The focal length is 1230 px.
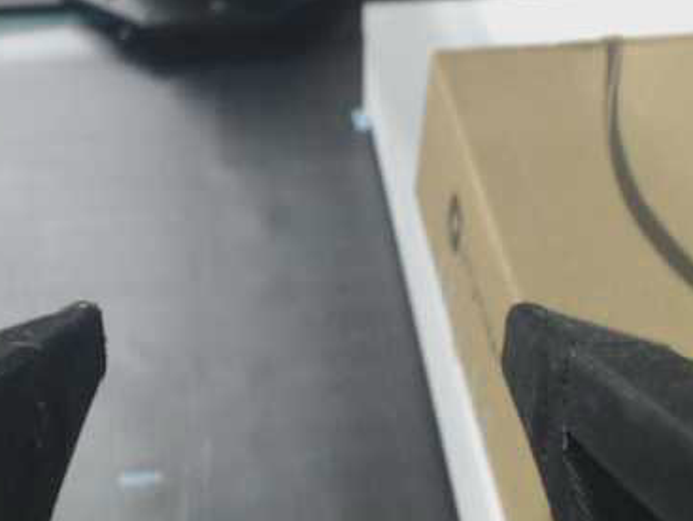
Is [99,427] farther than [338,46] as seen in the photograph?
No

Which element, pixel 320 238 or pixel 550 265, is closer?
pixel 550 265

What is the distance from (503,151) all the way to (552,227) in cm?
4.8

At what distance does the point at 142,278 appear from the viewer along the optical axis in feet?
2.043

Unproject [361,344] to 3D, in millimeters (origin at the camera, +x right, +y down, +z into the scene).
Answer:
(7, 40, 583)

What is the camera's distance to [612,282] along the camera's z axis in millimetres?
405

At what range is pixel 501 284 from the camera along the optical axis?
0.417 metres

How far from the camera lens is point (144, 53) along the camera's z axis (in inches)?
31.59

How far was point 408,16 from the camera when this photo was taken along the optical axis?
31.50 inches

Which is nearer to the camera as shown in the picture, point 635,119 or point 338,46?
point 635,119

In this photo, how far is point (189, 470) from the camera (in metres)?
0.521

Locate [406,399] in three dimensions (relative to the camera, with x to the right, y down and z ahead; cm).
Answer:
(2.7, 6.3, 55.4)

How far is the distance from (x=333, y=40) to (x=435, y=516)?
40.3 centimetres

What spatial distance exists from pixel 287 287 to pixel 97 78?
245 mm

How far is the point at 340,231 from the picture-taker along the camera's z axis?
2.142 ft

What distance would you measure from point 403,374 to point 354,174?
0.164 meters

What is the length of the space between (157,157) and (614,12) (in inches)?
12.42

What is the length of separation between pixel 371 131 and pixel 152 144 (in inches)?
5.09

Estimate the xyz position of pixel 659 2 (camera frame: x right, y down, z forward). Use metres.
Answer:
(0.205, -0.168, 0.814)

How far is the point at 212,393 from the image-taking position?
55.7 centimetres

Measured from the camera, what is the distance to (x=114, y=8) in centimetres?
79.7
